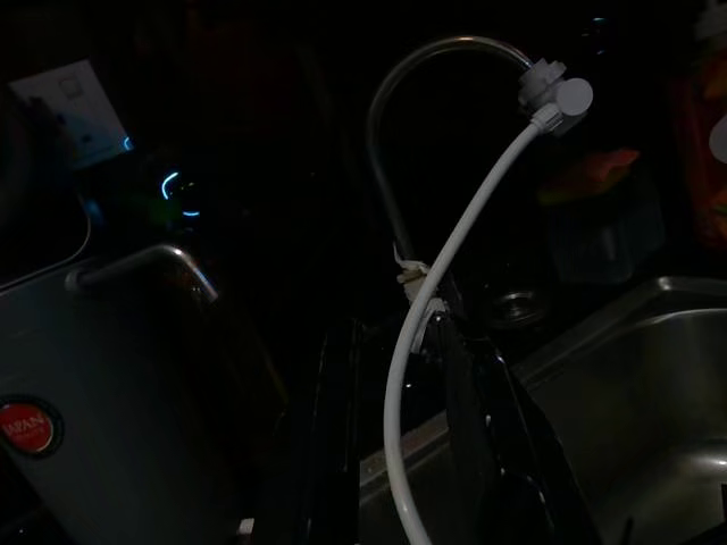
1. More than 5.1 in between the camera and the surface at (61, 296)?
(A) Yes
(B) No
(A) Yes
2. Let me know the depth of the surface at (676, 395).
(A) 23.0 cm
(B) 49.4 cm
(B) 49.4 cm
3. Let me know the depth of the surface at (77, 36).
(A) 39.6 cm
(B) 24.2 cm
(A) 39.6 cm
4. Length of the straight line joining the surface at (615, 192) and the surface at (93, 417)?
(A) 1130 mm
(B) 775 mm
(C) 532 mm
(C) 532 mm
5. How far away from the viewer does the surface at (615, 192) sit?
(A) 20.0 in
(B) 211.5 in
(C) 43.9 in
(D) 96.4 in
(A) 20.0 in
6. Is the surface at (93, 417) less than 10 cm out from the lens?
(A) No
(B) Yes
(A) No
